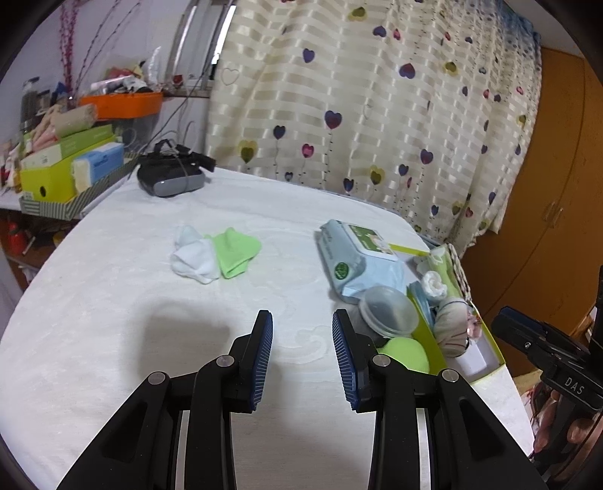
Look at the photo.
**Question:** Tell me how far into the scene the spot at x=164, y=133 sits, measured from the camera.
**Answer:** 63.1 cm

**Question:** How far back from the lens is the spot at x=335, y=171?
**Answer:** 76.2 cm

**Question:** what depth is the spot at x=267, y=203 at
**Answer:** 46.6 cm

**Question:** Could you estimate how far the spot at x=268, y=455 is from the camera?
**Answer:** 13.4 cm

